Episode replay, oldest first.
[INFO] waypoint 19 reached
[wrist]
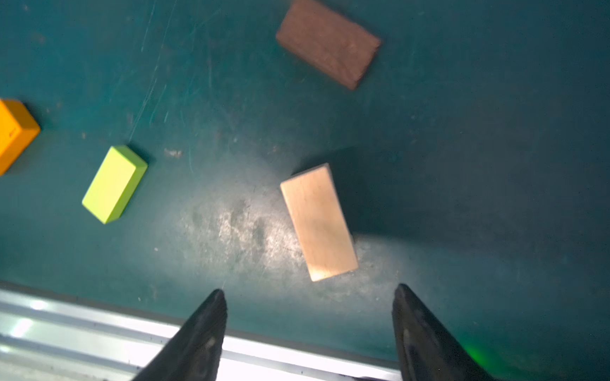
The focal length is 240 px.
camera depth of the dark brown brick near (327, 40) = 13.8 centimeters
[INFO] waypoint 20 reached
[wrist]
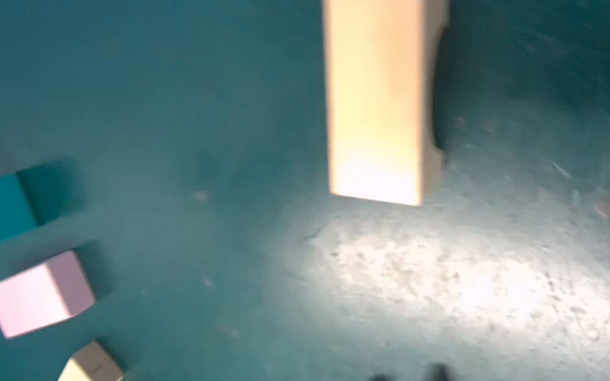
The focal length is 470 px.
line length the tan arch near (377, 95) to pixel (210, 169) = 10.6 centimeters
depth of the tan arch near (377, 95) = 12.9 centimeters
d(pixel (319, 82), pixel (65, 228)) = 17.5 centimeters
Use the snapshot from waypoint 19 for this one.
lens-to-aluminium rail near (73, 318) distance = 21.8 centimeters
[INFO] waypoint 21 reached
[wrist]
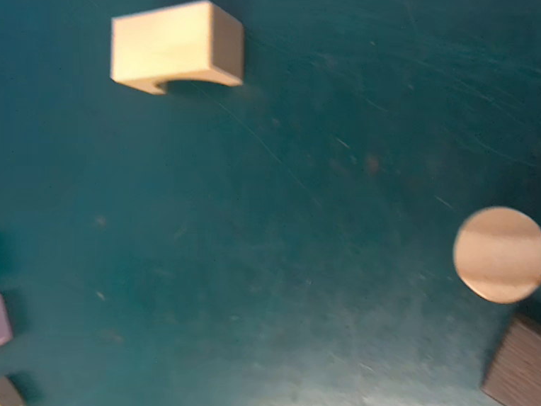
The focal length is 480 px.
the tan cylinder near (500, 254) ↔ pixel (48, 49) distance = 29.1 centimeters
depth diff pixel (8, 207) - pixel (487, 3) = 14.1 centimeters
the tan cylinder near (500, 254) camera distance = 15.8 centimeters
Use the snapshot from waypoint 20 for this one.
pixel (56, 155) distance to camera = 26.6 centimeters
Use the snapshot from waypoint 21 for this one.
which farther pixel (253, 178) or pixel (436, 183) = Pixel (253, 178)
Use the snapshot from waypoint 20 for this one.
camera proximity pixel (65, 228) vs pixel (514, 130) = Pixel (514, 130)
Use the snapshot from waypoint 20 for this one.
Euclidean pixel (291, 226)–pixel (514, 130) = 10.0 centimeters
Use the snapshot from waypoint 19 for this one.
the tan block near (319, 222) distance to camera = 14.4 centimeters
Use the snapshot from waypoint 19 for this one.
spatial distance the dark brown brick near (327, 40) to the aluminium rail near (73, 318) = 29.9 centimeters
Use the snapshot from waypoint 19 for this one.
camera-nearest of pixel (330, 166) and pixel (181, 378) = Pixel (181, 378)
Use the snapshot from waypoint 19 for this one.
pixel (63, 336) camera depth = 22.3 centimeters
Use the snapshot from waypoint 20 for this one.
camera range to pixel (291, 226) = 20.3 centimeters
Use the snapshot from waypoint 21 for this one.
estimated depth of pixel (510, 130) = 18.5 centimeters
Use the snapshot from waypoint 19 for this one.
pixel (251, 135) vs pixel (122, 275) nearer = Pixel (251, 135)
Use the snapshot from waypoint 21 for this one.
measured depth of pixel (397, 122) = 20.7 centimeters
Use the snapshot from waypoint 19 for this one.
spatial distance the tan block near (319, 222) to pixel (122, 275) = 17.9 centimeters
